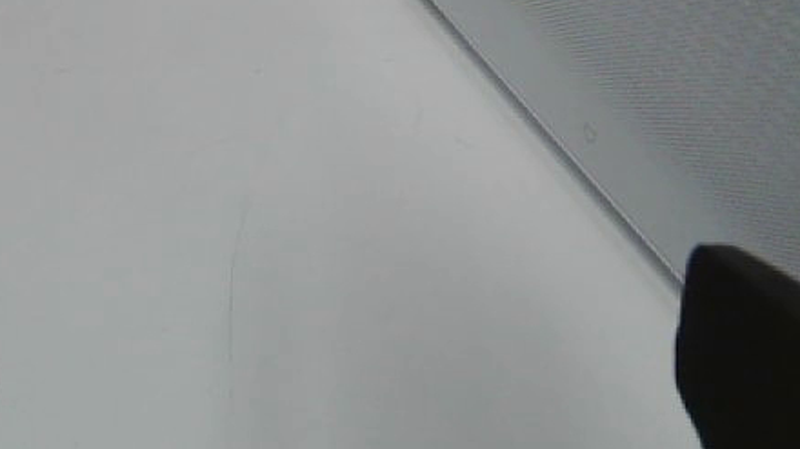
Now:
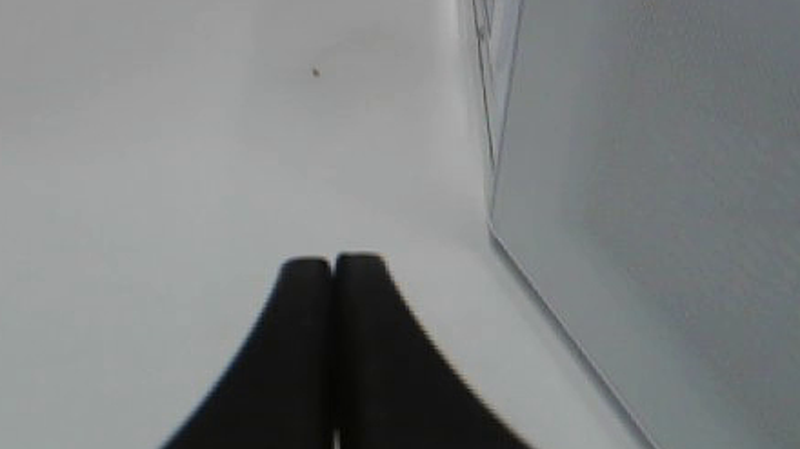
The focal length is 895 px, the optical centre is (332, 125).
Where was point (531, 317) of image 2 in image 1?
[432, 28]
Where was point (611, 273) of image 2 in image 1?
out of view
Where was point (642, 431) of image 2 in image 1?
[510, 95]
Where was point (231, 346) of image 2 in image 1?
[196, 60]
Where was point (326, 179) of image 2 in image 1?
out of view
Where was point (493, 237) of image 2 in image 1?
out of view
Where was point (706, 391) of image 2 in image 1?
[545, 42]
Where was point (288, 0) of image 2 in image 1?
out of view
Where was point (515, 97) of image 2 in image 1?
out of view
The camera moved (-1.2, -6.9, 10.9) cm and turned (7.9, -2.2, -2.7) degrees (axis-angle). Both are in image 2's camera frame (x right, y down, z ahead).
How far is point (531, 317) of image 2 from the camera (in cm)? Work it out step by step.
Match in image 1: (432, 28)
Lens distortion: small
Corrected for the turn = (432, 28) rotated by (-7.9, 2.2, 2.7) degrees = (468, 157)
Shift in y = 157 - 317 = -160 px
Pixels from centre = 157 - 125 = 32 px
Depth = (focal length × move down - pixels from centre × move ahead) / shift = (895 × (-6.9) - 32 × 10.9) / (-160) = (-6175.5 - 348.8) / (-160) = -6524.3 / (-160) = 40.8 cm
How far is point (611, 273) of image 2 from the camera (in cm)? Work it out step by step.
Match in image 1: out of view, so can't triangulate
Depth by eye ≈ 35.1 cm
